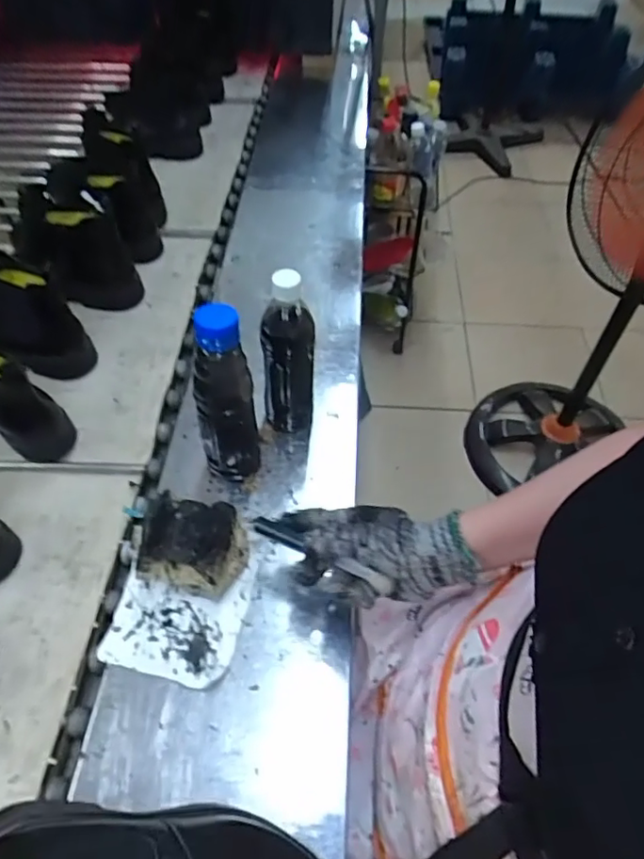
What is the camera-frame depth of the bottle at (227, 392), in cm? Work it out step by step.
Edge pixels: (212, 302), (233, 481)
True size parallel to the image plane: about 18.8 cm
Apparent size = sqrt((233 - 212)^2 + (481 - 302)^2) = 180 px
Focal length: about 560 px
Distance = focal length * true size / apparent size = 560 * 18.8 / 180 = 58.5 cm
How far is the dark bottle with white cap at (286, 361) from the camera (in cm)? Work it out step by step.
Edge pixels: (286, 268), (286, 433)
True size parallel to the image plane: about 18.8 cm
Apparent size = 433 - 268 = 165 px
Distance = focal length * true size / apparent size = 560 * 18.8 / 165 = 63.8 cm
